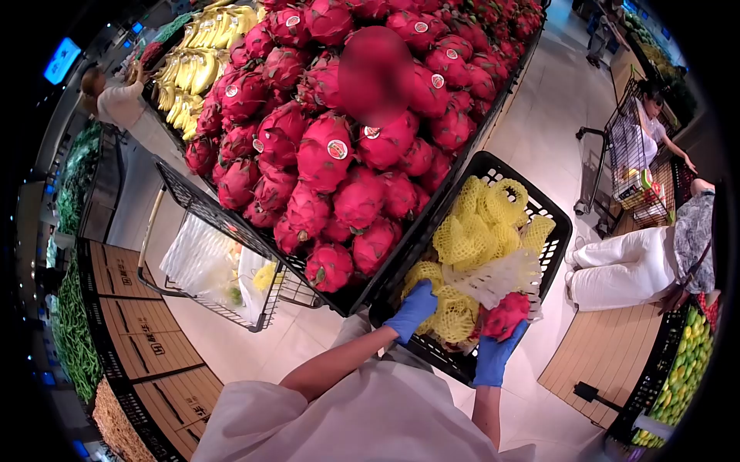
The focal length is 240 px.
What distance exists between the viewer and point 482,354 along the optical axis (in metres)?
0.39

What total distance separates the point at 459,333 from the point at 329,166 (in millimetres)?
400

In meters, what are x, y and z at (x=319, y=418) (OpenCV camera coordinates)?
(-0.054, 0.201, 0.201)

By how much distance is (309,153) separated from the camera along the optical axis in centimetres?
30.6

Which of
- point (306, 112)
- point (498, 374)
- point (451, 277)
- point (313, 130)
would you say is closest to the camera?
point (313, 130)

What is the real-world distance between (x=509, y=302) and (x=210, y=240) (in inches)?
38.70

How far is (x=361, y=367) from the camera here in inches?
15.75

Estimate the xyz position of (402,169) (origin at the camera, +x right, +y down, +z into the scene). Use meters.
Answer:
(0.063, -0.123, 0.417)

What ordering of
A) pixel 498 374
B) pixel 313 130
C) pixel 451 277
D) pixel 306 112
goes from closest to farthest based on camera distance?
pixel 313 130, pixel 498 374, pixel 306 112, pixel 451 277

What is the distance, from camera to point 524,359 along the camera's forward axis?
1.25 metres

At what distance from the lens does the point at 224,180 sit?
413mm

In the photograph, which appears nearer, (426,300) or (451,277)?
(426,300)

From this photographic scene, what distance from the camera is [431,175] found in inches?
18.58

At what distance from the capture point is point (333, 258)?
38.0 centimetres

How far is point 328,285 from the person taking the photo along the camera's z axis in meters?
0.38

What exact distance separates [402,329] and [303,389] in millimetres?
194

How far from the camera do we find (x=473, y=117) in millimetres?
501

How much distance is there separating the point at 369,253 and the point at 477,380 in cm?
33.3

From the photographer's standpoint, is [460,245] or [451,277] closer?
[460,245]

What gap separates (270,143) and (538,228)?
2.017 ft

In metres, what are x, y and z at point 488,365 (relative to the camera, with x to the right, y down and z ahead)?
(0.230, 0.248, 0.362)

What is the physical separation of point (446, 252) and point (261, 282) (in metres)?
0.62

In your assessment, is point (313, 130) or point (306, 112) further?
point (306, 112)
